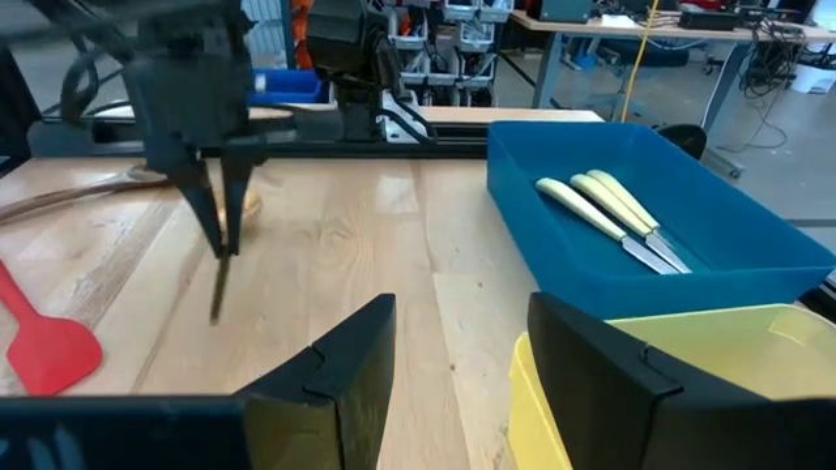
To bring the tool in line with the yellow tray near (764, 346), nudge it right.
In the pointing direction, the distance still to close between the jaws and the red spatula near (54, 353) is 0.12 m.
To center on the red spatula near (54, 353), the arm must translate left.
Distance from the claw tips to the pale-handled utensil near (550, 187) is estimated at 0.36 m.
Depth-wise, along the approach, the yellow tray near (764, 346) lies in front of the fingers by 0.11 m.
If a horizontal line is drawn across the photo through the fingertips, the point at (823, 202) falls above it.
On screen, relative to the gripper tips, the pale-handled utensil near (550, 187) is higher.
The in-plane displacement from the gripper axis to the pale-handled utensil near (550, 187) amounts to 0.12 m right and 0.05 m down.
